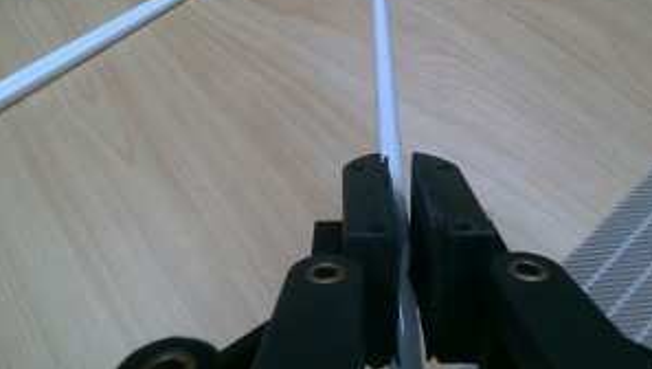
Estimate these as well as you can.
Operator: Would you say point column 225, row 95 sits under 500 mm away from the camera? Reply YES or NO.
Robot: YES
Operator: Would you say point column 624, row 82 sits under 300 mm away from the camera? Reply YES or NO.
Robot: YES
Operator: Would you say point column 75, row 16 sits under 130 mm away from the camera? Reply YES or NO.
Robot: NO
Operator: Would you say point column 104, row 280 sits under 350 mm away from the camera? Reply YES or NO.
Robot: YES
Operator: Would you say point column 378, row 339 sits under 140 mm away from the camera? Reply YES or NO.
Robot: YES
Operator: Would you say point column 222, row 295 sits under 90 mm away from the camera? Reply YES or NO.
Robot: NO
